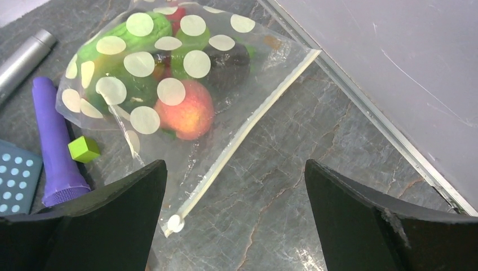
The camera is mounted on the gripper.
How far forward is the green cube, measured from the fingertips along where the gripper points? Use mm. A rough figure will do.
107 millimeters
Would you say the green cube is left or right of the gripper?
left
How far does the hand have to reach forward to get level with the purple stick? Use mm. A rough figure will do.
52 millimeters
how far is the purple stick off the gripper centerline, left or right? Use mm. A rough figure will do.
left by 200 millimeters
